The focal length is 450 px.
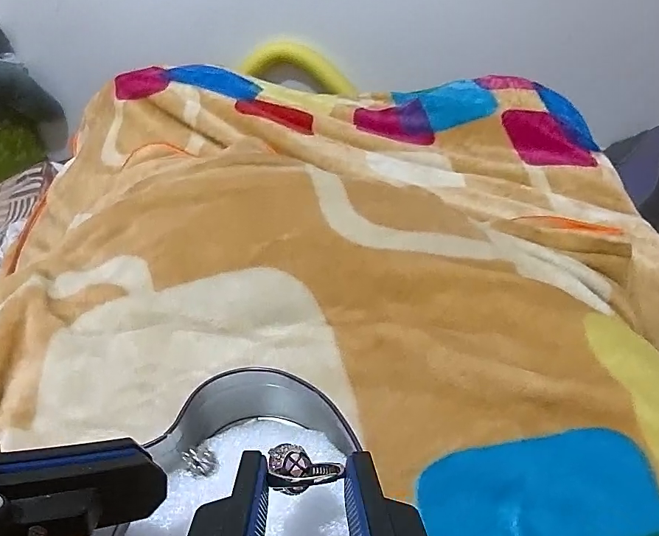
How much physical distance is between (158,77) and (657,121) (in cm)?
138.7

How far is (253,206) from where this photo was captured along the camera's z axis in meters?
0.292

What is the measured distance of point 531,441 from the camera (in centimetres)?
16.3

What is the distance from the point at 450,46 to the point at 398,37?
148 millimetres

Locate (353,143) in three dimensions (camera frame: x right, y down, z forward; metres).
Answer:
(0.033, -0.166, 0.588)

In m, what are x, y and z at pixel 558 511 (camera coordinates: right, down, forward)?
(0.088, 0.085, 0.136)

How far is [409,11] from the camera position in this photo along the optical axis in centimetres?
113.0

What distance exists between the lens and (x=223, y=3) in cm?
119.0

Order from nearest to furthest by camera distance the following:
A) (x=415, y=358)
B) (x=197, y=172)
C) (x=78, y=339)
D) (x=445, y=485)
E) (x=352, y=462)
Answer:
(x=352, y=462) < (x=445, y=485) < (x=415, y=358) < (x=78, y=339) < (x=197, y=172)

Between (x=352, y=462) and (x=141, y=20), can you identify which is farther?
(x=141, y=20)

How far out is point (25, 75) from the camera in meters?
1.301

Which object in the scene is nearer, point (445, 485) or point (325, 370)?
point (445, 485)

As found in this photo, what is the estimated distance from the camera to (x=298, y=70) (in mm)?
1285

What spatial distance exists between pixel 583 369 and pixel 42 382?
284 millimetres

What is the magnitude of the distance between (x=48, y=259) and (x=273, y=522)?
29.3 centimetres

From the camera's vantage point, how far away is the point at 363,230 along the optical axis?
27.5 centimetres

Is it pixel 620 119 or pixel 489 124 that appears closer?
pixel 489 124

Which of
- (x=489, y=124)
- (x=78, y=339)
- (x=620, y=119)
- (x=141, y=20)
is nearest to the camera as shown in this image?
(x=78, y=339)

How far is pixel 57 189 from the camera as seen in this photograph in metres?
0.549

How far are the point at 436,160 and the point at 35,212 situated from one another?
0.558m

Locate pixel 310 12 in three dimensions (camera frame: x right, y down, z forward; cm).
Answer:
(-4.1, -75.2, 118.2)

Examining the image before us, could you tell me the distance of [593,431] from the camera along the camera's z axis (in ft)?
0.529
